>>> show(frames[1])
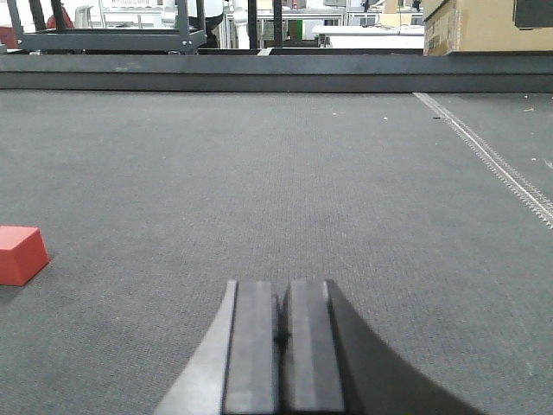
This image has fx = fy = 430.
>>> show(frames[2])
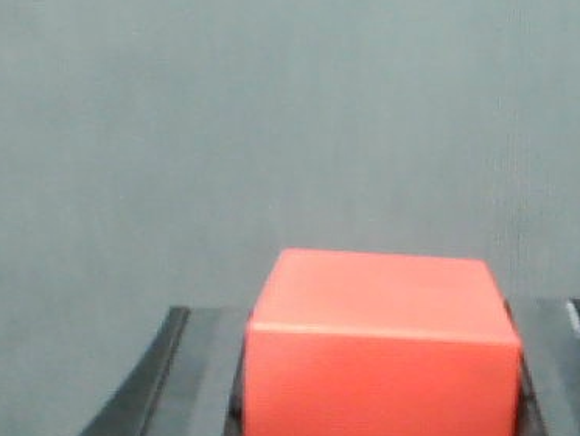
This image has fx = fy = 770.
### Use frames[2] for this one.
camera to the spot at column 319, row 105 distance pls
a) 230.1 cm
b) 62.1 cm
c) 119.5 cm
b

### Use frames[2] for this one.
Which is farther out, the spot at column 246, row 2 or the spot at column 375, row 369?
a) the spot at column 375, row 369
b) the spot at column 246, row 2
b

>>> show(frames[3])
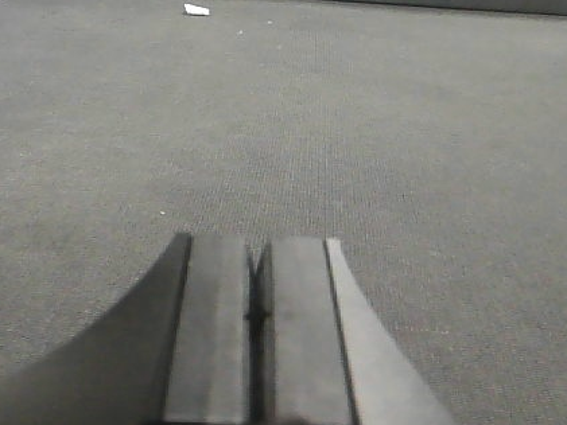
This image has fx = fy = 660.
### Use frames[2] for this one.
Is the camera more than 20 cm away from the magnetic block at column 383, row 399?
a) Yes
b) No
b

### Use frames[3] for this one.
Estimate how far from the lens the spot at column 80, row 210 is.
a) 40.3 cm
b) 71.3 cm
a

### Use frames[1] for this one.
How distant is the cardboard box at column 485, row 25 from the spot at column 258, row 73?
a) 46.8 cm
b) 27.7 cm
a

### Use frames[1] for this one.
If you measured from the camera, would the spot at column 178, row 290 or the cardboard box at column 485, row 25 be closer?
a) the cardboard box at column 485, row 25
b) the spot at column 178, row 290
b

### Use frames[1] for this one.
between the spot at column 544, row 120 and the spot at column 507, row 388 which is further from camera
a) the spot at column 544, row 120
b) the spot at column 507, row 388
a

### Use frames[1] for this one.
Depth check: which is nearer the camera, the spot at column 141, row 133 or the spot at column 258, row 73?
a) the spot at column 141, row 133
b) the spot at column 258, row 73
a

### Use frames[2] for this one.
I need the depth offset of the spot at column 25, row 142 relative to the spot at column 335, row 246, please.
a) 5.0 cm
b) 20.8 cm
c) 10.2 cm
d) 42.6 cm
c

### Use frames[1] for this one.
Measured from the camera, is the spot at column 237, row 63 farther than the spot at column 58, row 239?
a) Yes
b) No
a

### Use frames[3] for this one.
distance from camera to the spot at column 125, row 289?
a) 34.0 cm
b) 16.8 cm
a

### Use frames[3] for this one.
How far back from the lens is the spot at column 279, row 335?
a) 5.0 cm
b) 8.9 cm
b

